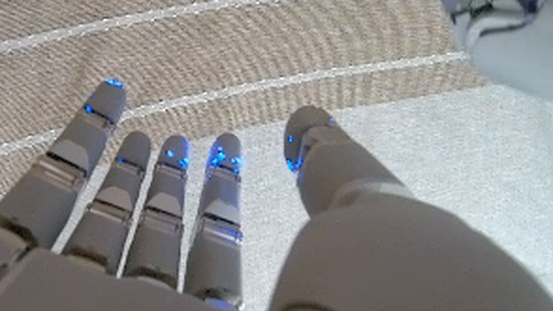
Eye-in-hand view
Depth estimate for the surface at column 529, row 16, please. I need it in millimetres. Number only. 169
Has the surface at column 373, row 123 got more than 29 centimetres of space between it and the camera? Yes
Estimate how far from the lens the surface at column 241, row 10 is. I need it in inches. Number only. 22.9
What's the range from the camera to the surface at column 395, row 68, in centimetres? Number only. 71.9
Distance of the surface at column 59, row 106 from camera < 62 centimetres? Yes
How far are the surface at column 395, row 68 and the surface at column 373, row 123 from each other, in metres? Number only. 0.084
